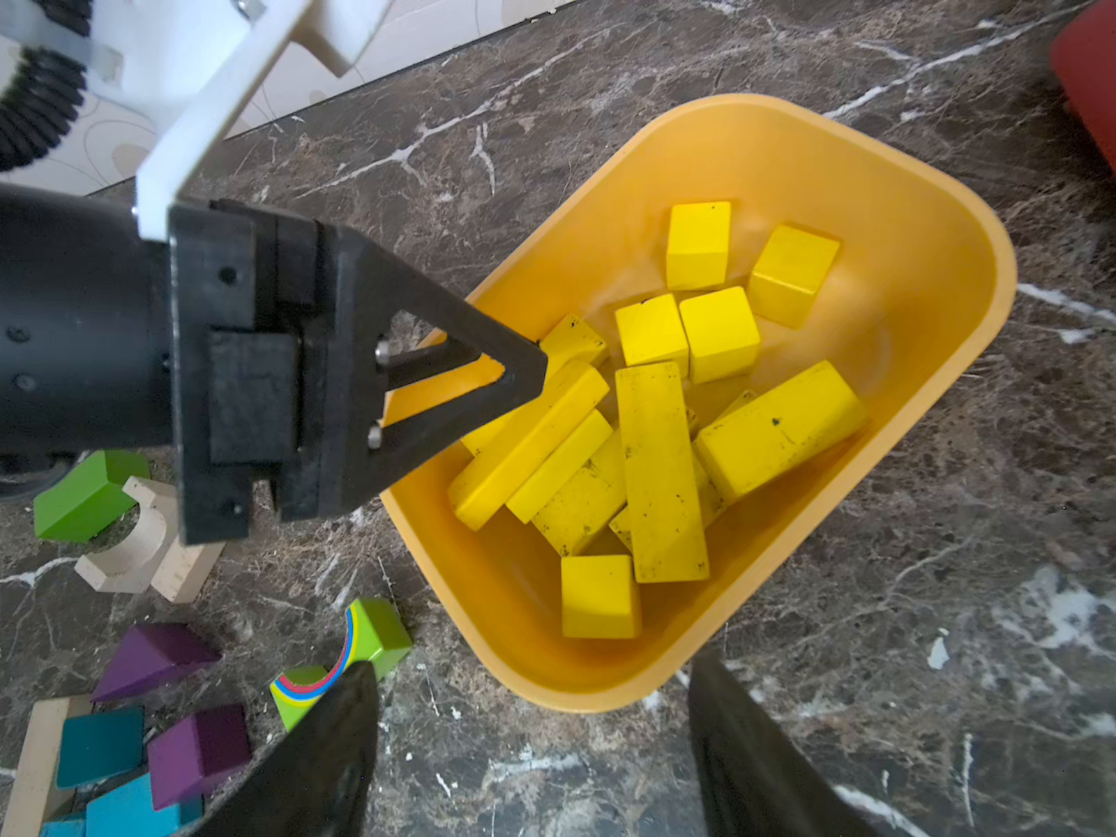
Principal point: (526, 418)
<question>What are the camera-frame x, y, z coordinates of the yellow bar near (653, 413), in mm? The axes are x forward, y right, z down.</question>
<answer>(214, 56, 0)</answer>
